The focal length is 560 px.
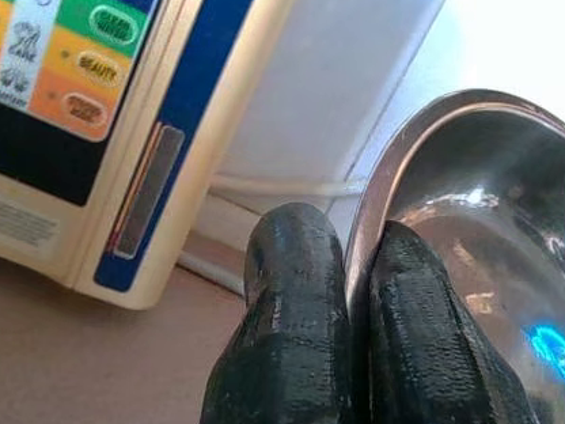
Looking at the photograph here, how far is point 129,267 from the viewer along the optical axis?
0.269 m

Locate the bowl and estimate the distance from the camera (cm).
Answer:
[520,284], 18.3 cm

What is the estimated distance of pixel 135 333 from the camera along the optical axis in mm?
301

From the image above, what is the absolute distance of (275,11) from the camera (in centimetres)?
23.3

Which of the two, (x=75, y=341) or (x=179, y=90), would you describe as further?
(x=75, y=341)

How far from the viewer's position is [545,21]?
40.0 centimetres

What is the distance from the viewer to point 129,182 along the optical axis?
0.251 meters

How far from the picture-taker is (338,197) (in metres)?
0.435

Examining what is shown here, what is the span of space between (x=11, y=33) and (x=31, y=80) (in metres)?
0.019

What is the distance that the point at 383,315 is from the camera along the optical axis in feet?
0.234

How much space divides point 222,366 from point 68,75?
0.651 ft

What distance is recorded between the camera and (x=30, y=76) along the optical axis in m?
0.230

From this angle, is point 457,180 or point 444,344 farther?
point 457,180

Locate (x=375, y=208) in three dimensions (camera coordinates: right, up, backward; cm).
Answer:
(1.6, 0.1, -9.5)

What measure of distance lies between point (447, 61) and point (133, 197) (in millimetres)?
268

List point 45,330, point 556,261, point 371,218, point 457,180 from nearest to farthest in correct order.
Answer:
point 371,218
point 457,180
point 556,261
point 45,330

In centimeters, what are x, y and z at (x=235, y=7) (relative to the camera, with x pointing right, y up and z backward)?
(-2.0, 8.4, -22.6)

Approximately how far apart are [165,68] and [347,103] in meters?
0.208
